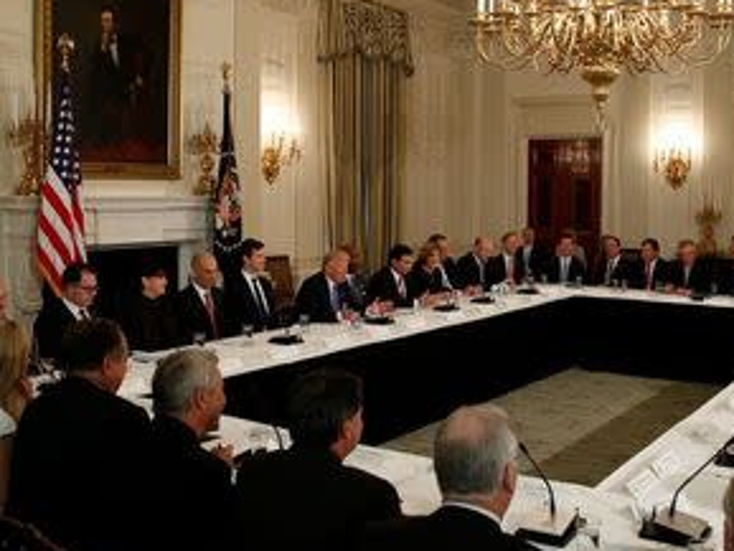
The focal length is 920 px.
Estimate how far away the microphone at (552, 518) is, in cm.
269.6
